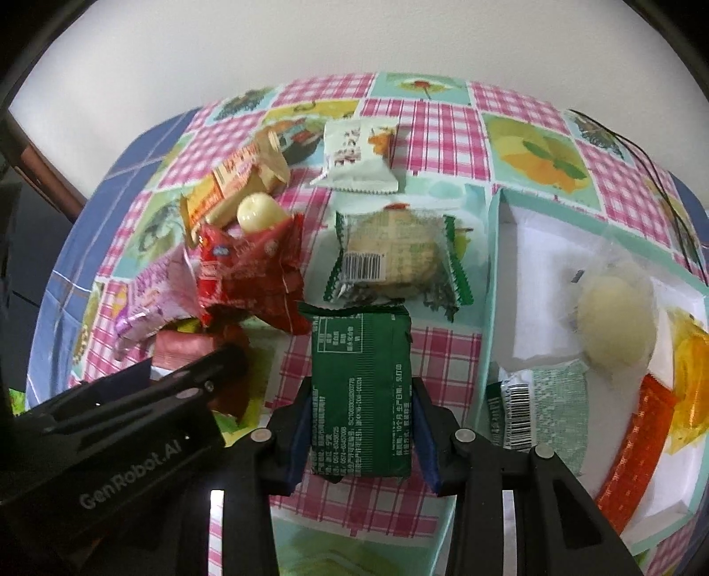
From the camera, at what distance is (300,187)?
0.203 metres

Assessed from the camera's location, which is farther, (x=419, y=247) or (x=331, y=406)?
(x=419, y=247)

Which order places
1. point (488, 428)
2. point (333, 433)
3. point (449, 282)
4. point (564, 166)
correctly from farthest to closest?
1. point (564, 166)
2. point (449, 282)
3. point (488, 428)
4. point (333, 433)

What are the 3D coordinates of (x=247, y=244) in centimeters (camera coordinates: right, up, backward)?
(-6.3, 3.8, -14.1)

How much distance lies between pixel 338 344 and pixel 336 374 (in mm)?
12

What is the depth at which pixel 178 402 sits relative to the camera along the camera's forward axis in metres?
0.062

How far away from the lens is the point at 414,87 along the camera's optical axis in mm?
238

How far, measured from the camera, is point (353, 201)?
191 mm

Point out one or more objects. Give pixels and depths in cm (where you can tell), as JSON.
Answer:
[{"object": "shallow teal-rimmed box", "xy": [492, 284], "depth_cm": 12.9}, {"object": "wrapped pale ball", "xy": [616, 328]}, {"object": "pink-checked tablecloth", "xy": [448, 355], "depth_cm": 14.7}, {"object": "green-patterned sachet", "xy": [545, 412], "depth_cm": 10.1}, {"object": "orange wrapper", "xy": [634, 448]}, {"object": "clear-wrapped round biscuit", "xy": [390, 262]}]

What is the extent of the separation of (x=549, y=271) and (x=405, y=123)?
0.605ft

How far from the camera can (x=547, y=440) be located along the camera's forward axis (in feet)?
0.314

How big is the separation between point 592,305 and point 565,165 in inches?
6.60

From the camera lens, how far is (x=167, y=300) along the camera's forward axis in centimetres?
14.6

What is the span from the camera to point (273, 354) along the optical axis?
15.9cm

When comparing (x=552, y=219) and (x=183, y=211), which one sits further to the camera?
(x=183, y=211)

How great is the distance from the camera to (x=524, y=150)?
0.616 ft

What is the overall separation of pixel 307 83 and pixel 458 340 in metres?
0.375

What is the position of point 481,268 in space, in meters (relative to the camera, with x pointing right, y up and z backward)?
(0.078, 0.028, -0.162)
